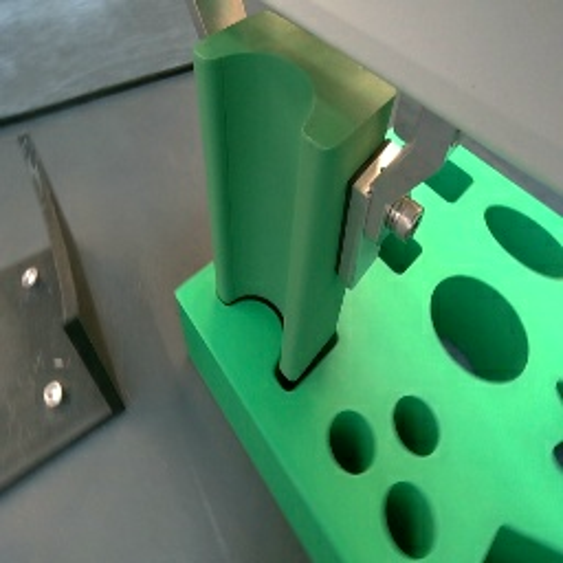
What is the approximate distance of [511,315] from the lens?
0.198 meters

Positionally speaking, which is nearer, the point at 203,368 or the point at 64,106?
the point at 203,368

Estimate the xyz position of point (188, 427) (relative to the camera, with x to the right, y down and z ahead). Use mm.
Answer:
(-52, 65, 203)

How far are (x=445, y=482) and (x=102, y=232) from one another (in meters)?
0.264

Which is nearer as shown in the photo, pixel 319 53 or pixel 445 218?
pixel 319 53

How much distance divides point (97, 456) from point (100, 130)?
0.247 metres

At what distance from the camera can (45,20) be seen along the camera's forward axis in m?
0.339

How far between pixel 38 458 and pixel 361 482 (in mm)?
172

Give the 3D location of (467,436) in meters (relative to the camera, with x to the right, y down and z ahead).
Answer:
(0.089, 0.054, 0.157)

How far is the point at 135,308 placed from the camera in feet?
0.789

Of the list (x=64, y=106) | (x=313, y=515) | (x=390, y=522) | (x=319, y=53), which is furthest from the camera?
(x=64, y=106)

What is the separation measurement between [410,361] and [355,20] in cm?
13.4

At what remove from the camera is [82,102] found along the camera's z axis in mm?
358

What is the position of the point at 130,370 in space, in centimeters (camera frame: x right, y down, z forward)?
(-9.2, 4.3, 21.8)

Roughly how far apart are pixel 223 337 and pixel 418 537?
11.4 cm

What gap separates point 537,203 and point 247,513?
0.251 m

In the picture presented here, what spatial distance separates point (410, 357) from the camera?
17.6 centimetres

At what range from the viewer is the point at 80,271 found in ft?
0.755

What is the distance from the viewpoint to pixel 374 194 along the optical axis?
0.353ft

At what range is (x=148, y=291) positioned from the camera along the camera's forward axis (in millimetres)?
248

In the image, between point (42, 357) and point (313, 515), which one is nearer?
point (313, 515)

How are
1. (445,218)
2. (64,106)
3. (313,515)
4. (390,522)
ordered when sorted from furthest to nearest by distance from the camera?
(64,106)
(445,218)
(390,522)
(313,515)

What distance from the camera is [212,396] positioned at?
0.698 ft
